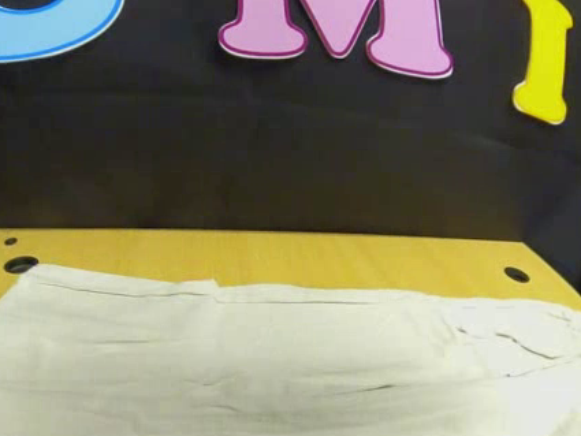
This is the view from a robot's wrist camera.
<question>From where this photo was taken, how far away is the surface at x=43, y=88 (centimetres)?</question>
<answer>Around 50.6 cm</answer>
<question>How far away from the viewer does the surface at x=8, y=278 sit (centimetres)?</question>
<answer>Around 52.9 cm</answer>
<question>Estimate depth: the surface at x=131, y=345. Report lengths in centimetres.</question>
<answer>Around 43.0 cm</answer>
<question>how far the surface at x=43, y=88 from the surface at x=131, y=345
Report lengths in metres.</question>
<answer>Around 0.406 m</answer>
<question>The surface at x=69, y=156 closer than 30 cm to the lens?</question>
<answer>Nope</answer>
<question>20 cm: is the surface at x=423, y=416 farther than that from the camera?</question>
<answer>Yep</answer>
